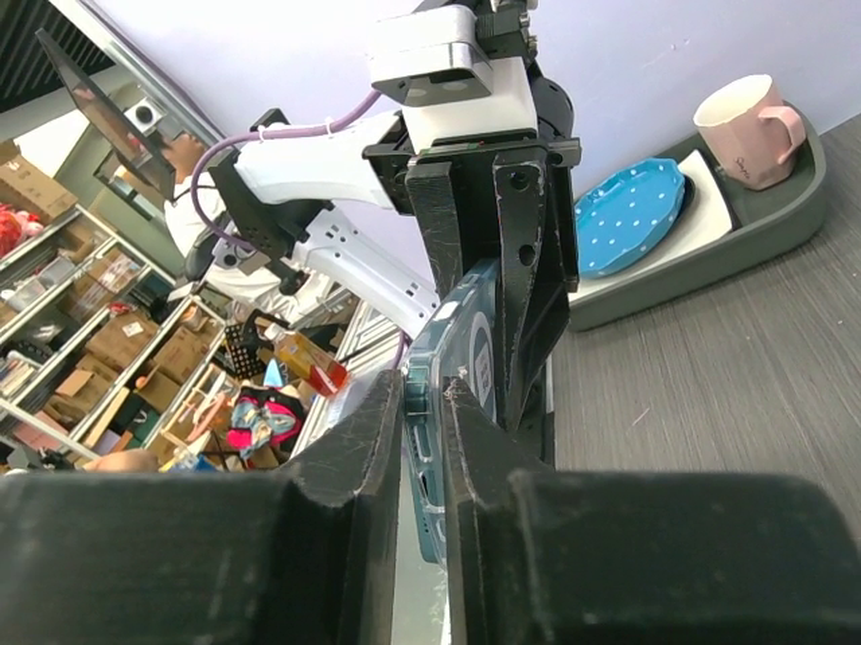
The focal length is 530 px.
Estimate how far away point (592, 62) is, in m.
0.675
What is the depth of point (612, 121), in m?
0.719
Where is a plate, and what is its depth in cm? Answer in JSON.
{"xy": [628, 214], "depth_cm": 67.9}
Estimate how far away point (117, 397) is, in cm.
352.3
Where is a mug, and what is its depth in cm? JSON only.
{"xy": [751, 133], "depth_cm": 56.3}
